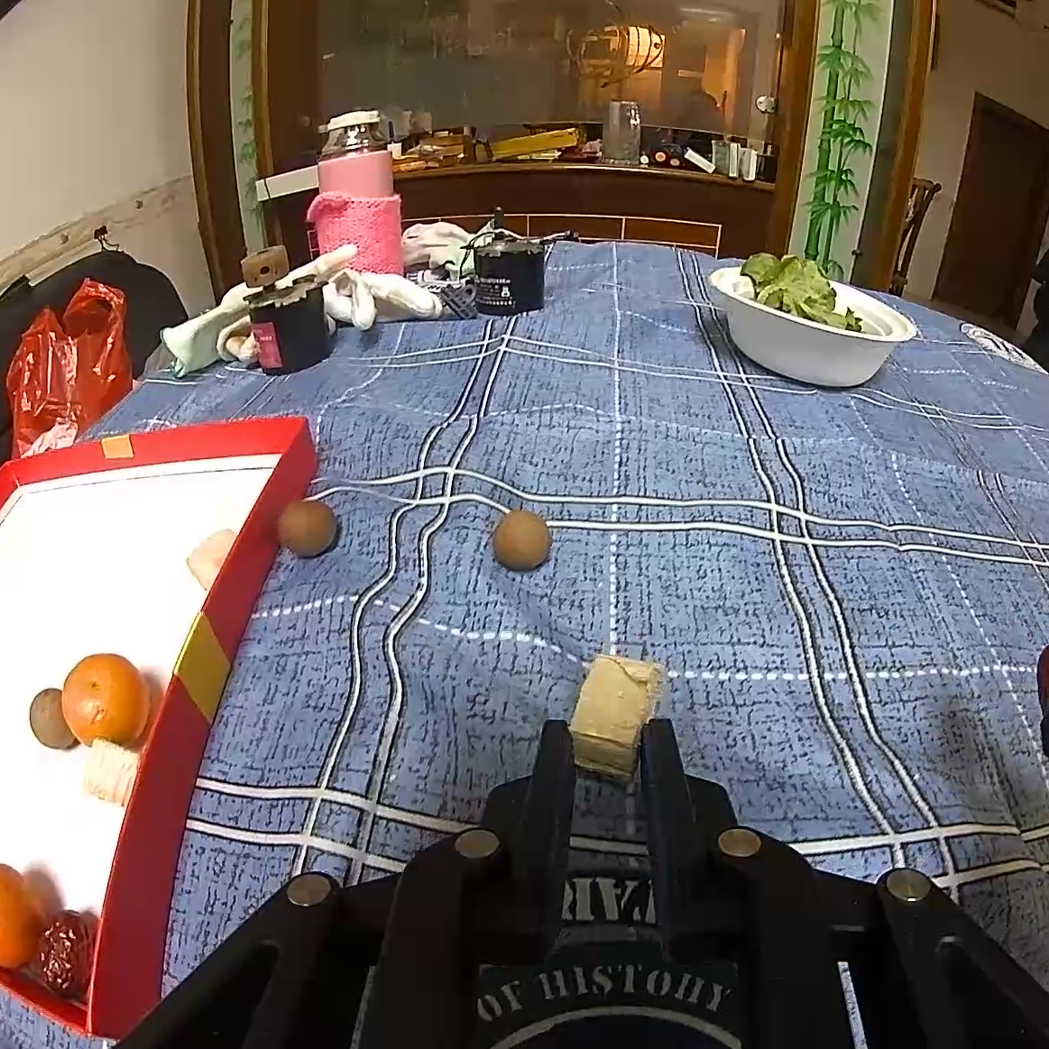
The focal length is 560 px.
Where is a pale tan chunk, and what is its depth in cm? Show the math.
Pixel: (617, 714)
Opposite edges: (593, 772), (630, 659)
Apparent size = √((630 - 593)² + (772 - 659)²) = 119 px
Physical size ≈ 2.7 cm
Distance from the camera = focal length · physical size / apparent size = 560 · 2.7 / 119 = 12.7 cm
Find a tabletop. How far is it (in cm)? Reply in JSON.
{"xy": [904, 505], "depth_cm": 24.9}
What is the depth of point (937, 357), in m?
0.41
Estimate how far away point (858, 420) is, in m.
0.31
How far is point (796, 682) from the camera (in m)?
0.18
